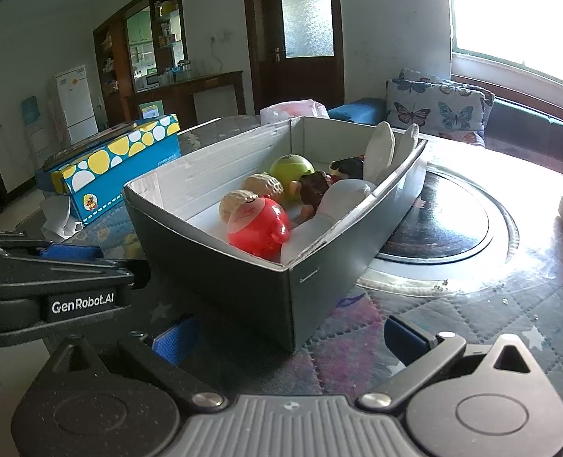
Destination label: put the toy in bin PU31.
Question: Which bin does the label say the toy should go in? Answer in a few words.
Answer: Bin PU31

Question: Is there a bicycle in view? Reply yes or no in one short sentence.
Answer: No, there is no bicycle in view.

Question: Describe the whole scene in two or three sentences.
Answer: An open box with a white inside and dark outer sides holds a mix of toys, including a shiny red one, and rests on a patterned surface in front of a robot gripper. A blue and yellow box sits to the left. Behind them are a cushion with a butterfly print, a wooden door with a glass panel and a bright window.

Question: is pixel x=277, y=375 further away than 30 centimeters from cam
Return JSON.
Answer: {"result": false}

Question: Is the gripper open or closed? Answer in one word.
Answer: Open

